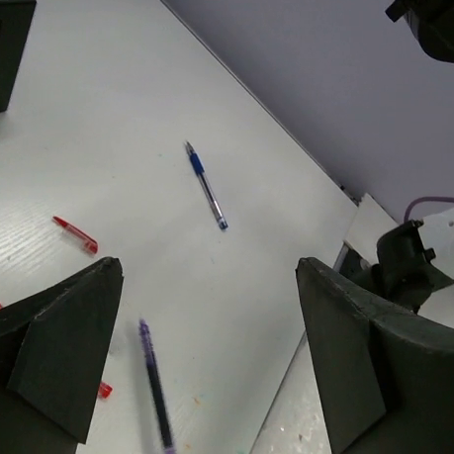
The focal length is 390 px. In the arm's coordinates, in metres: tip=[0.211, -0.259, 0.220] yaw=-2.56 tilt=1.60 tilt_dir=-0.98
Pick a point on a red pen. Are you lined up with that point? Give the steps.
Red pen: pixel (89, 243)
Spot straight below the gripper: (62, 402)
Gap right in the image ≈ -0.013 m (as if seen from straight overhead; perspective puts the point's pixel right of the landing spot)
Gap up in the image ≈ 0.137 m
Image right, in the arm's axes = (cos(yaw), sin(yaw)) = (cos(-2.56), sin(-2.56)) = (-0.836, -0.549)
Image up, in the arm's axes = (-sin(yaw), cos(yaw)) = (0.549, -0.836)
Move = gap right * image right + gap up * image up = -0.013 * (-0.836, -0.549) + 0.137 * (0.549, -0.836) = (0.086, -0.107) m
Target = tip + move = (0.211, -0.259) + (0.086, -0.107) = (0.297, -0.366) m
Length of the move = sqrt(0.086^2 + (-0.107)^2) = 0.137 m
Lined up (within 0.02 m)? 0.137 >= 0.02, so no
